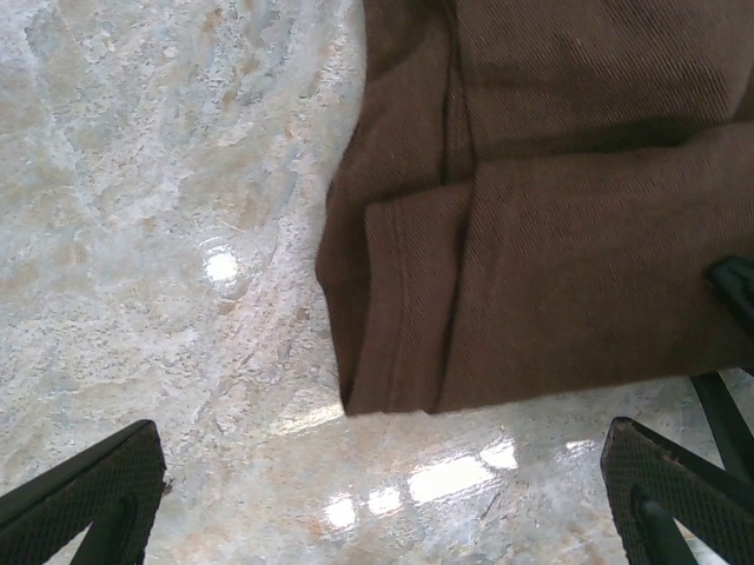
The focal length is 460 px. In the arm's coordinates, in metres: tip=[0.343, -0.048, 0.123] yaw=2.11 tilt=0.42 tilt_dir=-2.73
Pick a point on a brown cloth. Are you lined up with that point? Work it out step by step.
Brown cloth: pixel (540, 188)
Spot straight below the gripper: (369, 353)
Gap right in the picture ≈ 0.066 m
Gap up in the picture ≈ 0.065 m
Picture right, in the arm's axes = (cos(yaw), sin(yaw)) = (cos(2.11), sin(2.11)) = (-0.513, 0.858)
Picture up, in the arm's axes = (-sin(yaw), cos(yaw)) = (-0.858, -0.513)
Move = gap right * picture right + gap up * picture up = 0.066 * (-0.513, 0.858) + 0.065 * (-0.858, -0.513) = (-0.090, 0.023) m
Target = tip + move = (0.343, -0.048) + (-0.090, 0.023) = (0.253, -0.025) m
Length of the move = sqrt((-0.090)^2 + 0.023^2) = 0.093 m
Lined up (within 0.02 m)? 0.093 >= 0.02, so no
